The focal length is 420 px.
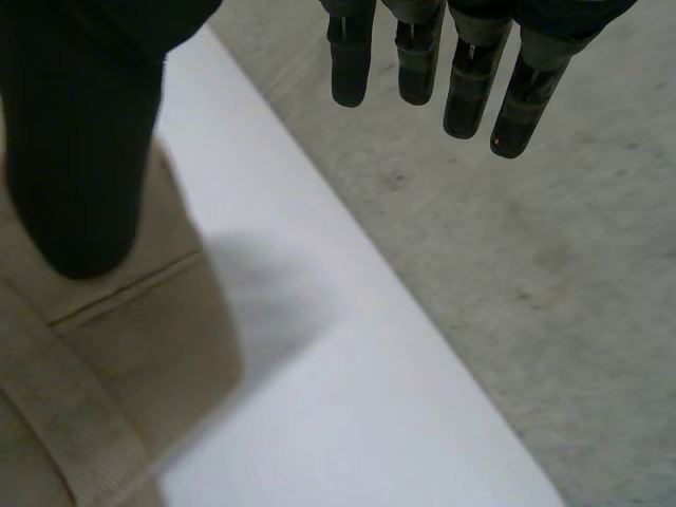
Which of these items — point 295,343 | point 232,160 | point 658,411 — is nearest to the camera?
point 295,343

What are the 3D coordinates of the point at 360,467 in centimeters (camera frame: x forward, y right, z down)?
(22.6, 1.4, 11.9)

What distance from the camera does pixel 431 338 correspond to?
479 millimetres

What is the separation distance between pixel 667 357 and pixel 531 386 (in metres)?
0.139

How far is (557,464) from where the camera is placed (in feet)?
1.606

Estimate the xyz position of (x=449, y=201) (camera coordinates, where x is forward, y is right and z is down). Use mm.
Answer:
(497, 138, -58)

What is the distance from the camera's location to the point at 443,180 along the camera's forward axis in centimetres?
49.7

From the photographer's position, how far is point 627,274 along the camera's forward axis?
0.442 m

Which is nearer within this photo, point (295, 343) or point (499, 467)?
point (295, 343)

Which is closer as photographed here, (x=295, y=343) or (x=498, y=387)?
(x=295, y=343)

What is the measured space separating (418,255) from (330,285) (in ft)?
0.664

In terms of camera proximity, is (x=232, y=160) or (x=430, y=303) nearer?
(x=232, y=160)

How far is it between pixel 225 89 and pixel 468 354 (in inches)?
16.72

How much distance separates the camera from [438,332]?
0.518 meters

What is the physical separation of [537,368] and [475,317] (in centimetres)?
9.0

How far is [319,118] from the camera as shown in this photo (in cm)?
54.2

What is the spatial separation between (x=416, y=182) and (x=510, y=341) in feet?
0.724

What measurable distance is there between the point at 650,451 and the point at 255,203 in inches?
19.72

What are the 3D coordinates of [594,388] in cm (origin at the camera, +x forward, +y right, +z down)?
(46.6, 29.4, 15.6)

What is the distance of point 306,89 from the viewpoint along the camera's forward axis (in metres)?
0.543

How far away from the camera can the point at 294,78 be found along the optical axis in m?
0.548

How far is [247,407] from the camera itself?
191mm

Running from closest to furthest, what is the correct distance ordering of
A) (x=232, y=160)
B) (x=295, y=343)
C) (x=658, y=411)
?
(x=295, y=343)
(x=232, y=160)
(x=658, y=411)
